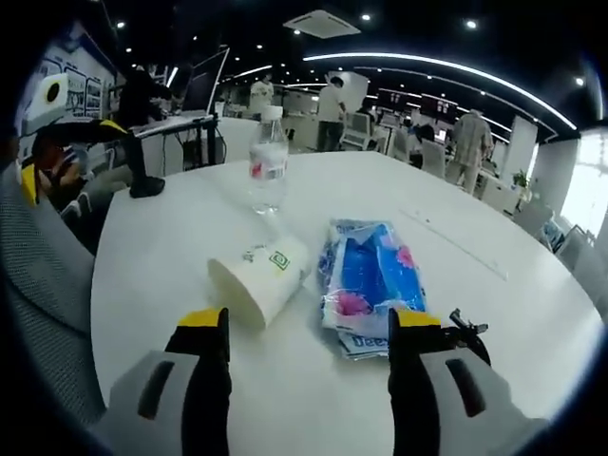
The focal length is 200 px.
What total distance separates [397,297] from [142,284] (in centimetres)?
27.0

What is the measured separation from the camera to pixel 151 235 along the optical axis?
0.799 ft

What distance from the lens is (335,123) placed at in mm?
3200

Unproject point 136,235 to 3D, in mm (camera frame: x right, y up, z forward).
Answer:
(-277, -18, 235)

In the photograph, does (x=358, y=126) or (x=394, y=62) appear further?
(x=394, y=62)

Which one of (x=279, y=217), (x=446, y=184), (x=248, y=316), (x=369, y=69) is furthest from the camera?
(x=369, y=69)

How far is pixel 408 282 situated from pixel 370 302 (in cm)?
7.0

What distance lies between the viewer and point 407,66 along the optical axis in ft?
10.996

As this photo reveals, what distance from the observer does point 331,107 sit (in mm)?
3089

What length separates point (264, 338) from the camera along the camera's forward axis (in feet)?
0.515

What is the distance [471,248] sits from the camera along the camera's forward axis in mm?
323

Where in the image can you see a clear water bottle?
(269, 161)

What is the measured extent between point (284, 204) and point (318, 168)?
0.874 feet

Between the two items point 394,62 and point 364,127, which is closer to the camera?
point 364,127

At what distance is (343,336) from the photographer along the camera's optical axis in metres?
0.153

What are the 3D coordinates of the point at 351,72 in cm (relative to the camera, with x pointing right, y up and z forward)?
(123.8, 438.3, 450.3)

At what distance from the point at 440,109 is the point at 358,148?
4.877 feet

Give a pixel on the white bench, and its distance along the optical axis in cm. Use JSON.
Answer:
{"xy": [171, 237], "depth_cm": 24.8}

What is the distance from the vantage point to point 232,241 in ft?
0.870

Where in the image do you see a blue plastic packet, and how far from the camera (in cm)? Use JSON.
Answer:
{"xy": [370, 281], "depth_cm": 18.4}
